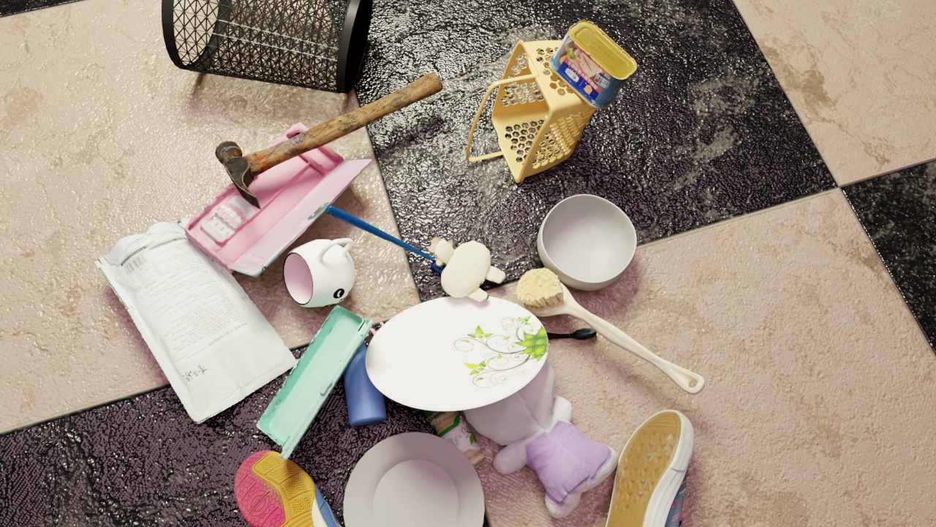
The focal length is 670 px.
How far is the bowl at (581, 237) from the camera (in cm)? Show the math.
Edges: (537, 242), (637, 242)
True size across the line of sight: about 14.0 cm
Size in pixels = 637 - 537 = 100 px
Depth = focal length * true size / size in pixels = 670 * 14.0 / 100 = 93.8 cm
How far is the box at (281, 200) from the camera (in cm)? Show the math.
Edges: (212, 258), (330, 149)
True size across the line of sight: about 22.5 cm
Size in pixels = sqrt((330 - 212)^2 + (258 - 149)^2) = 161 px
Depth = focal length * true size / size in pixels = 670 * 22.5 / 161 = 93.6 cm
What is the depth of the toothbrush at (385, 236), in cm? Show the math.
Edges: (326, 206), (442, 268)
True size across the line of sight: about 17.8 cm
Size in pixels = sqrt((442 - 326)^2 + (268 - 206)^2) = 132 px
Depth = focal length * true size / size in pixels = 670 * 17.8 / 132 = 90.3 cm
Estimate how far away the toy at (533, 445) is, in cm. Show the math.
Edges: (483, 405), (565, 516)
True size across the line of sight: about 17.3 cm
Size in pixels = sqrt((565 - 483)^2 + (516 - 405)^2) = 138 px
Depth = focal length * true size / size in pixels = 670 * 17.3 / 138 = 84.0 cm
